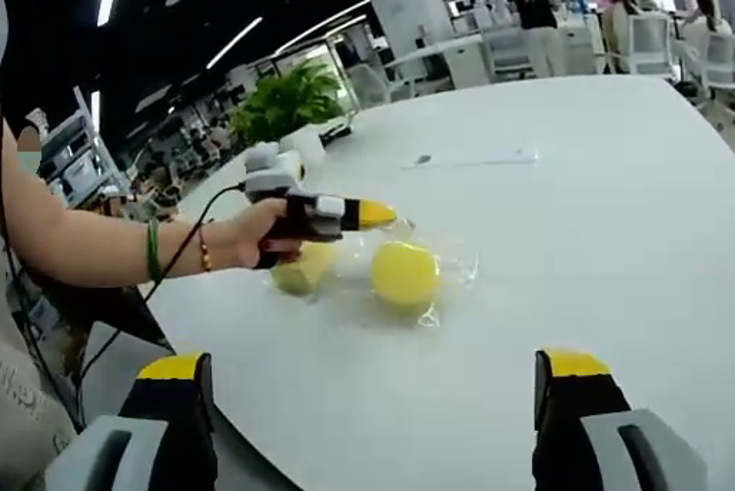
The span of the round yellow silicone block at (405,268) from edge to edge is 7.9 centimeters.
